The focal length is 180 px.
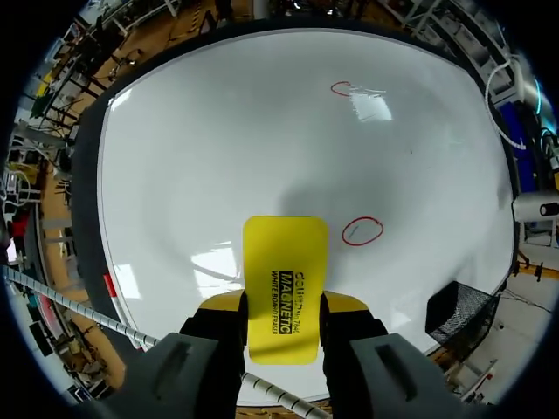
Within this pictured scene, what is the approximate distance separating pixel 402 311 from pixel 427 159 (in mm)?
200

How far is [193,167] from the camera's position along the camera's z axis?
178 millimetres

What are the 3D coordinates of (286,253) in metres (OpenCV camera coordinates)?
(0.002, 0.021, 0.095)

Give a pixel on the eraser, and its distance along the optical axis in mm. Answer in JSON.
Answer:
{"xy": [285, 279], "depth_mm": 94}

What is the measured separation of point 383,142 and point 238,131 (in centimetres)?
16.2

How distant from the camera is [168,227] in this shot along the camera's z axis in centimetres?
17.7

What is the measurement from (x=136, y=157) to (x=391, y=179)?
0.318 meters

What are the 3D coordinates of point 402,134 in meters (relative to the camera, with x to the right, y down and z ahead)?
(0.147, -0.098, 0.179)

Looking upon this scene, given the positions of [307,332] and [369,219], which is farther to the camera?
[369,219]

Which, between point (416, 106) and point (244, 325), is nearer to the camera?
point (244, 325)

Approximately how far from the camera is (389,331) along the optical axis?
0.581 feet

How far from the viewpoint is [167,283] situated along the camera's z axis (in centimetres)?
17.7

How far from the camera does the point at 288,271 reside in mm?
94

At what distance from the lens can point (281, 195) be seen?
7.02 inches

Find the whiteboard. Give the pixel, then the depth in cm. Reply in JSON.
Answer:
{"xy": [218, 156], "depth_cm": 17.8}

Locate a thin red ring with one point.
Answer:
(362,230)

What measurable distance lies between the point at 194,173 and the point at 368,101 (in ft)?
0.726

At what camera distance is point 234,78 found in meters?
0.179

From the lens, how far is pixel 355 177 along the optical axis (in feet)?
0.586
